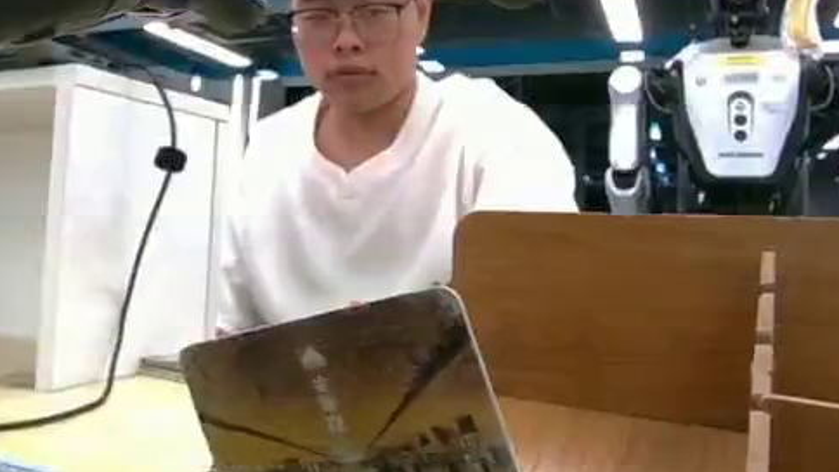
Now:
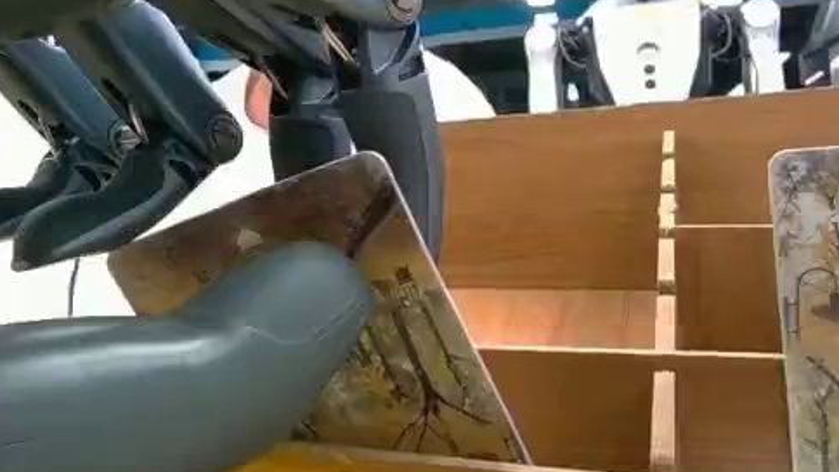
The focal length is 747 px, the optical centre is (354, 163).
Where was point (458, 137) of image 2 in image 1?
[525, 229]
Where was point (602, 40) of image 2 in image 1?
[691, 87]
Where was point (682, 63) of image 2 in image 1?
[777, 115]
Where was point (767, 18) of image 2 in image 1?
out of view
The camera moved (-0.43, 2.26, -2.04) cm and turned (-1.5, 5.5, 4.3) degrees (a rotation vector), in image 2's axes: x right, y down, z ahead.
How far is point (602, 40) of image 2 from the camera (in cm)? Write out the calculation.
Same point in image 1: (691, 87)
Lens distortion: small
With the camera's turn undone = (691, 87) rotated by (1.5, -5.5, -4.3) degrees = (602, 49)
Shift in y = 49 − 40 = 9 px, too small to triangulate
Estimated depth ≈ 189.3 cm
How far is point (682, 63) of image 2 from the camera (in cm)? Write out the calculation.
Same point in image 1: (777, 115)
Lens distortion: small
With the camera's turn undone = (777, 115) rotated by (1.5, -5.5, -4.3) degrees = (683, 70)
Shift in y = 70 − 63 = 7 px, too small to triangulate
Estimated depth ≈ 182.5 cm
